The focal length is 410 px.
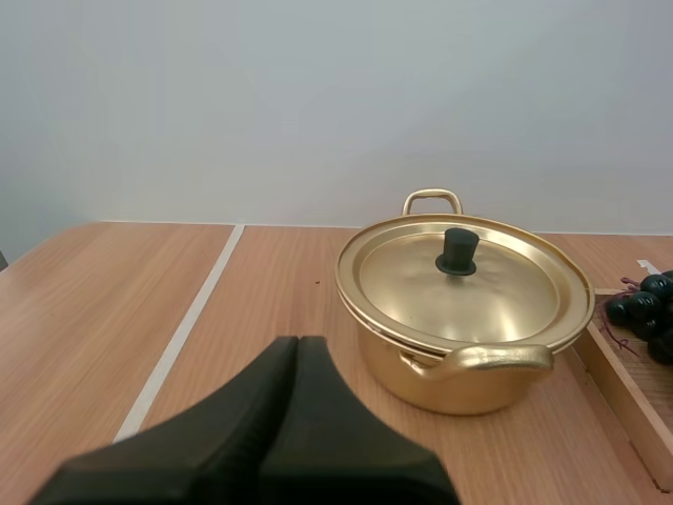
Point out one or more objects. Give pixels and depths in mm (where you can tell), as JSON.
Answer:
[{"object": "wooden table", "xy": [95, 306], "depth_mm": 360}, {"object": "golden pot", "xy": [463, 374]}, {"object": "black knob", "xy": [459, 249], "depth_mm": 265}]

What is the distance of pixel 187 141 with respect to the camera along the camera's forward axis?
0.45 metres

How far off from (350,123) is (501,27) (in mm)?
169

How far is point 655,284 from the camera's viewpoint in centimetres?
31.0

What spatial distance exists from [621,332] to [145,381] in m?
0.36

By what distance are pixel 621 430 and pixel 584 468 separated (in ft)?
0.14

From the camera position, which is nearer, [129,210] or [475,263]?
[475,263]

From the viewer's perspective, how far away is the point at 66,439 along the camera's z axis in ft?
0.81

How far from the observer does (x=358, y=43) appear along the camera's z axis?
0.40 metres

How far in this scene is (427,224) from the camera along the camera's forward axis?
34.4cm

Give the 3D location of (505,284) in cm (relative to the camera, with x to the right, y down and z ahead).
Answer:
(10.6, 2.2, 26.8)

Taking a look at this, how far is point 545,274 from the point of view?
0.29 metres

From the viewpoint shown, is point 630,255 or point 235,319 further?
point 630,255

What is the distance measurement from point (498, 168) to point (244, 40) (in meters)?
0.30

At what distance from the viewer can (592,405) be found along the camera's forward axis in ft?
0.90

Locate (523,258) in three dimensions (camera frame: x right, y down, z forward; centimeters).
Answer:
(13.5, 0.5, 30.7)

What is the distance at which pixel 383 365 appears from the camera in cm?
26.4

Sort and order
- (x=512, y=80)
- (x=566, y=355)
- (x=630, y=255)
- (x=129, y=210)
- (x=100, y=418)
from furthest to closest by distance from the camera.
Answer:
(x=129, y=210) → (x=630, y=255) → (x=512, y=80) → (x=566, y=355) → (x=100, y=418)
